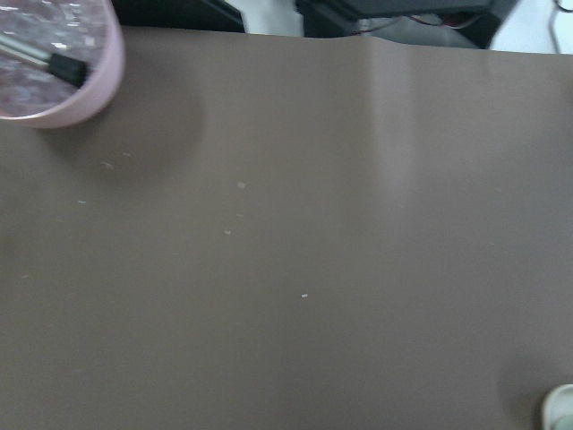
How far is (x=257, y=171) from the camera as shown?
544 millimetres

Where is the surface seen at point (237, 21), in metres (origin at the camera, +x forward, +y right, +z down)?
(0.560, -0.066, -0.264)

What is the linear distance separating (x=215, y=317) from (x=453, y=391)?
29.3cm

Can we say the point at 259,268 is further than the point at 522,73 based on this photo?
No

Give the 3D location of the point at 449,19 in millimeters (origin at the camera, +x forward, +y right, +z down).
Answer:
(581, 228, -277)

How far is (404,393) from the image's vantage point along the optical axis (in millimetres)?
485

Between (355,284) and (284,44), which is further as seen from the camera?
(284,44)

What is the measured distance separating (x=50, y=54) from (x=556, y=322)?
25.92 inches

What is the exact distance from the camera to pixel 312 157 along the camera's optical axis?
0.546 meters

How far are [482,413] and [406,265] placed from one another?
18.7 centimetres

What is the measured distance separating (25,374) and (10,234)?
17.8 cm

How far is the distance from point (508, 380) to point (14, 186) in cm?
66.5

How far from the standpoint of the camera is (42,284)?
20.67 inches

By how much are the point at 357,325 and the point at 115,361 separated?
0.972 ft

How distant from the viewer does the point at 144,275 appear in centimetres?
52.3

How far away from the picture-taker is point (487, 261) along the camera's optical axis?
512mm

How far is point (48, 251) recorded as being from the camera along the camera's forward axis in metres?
0.533

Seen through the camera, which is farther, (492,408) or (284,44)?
(284,44)

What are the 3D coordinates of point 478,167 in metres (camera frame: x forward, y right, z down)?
(0.536, 0.246, -0.064)

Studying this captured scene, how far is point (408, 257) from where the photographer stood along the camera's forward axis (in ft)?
1.692

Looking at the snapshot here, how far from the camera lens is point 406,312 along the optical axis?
1.650 ft
